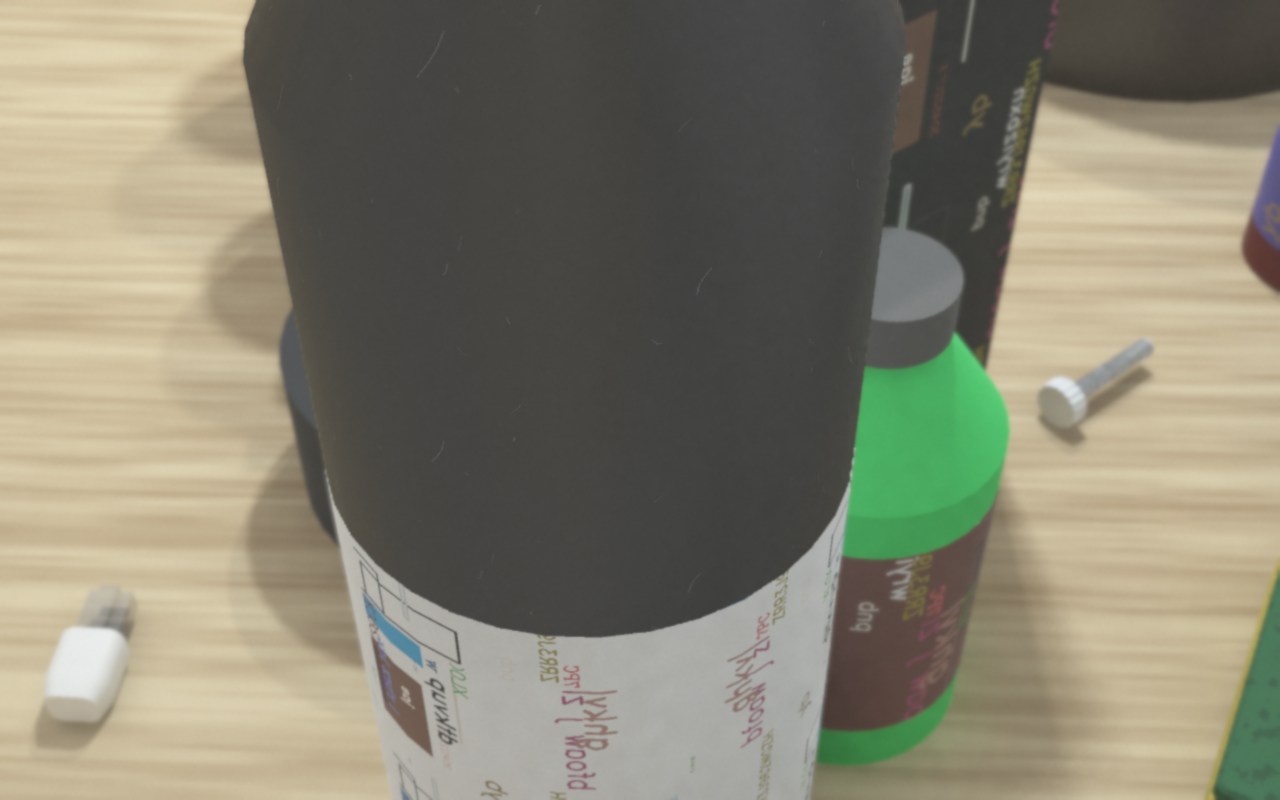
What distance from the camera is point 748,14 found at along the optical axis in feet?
0.612

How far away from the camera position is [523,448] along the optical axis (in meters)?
0.214

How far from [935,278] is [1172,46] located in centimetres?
31.1

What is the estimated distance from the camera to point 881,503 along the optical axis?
34.0 cm

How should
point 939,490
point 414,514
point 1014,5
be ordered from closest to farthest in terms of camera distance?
point 414,514 < point 939,490 < point 1014,5

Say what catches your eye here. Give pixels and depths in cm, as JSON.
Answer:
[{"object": "bolt", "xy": [1072, 396], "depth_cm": 48.0}]

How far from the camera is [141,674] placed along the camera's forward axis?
1.398 feet

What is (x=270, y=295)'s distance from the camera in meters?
0.534

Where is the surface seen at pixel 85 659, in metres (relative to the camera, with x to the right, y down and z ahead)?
(-0.140, 0.066, 0.413)

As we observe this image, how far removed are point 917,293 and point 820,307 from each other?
0.119 m

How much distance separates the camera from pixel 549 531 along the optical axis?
225 millimetres

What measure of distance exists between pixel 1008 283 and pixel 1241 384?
8.0 cm

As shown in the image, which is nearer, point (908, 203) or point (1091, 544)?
point (908, 203)

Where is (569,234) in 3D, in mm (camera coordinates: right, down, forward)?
(-8, -19, 188)

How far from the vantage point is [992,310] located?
466 mm

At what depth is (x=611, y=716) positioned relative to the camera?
0.256 m

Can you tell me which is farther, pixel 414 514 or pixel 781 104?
pixel 414 514
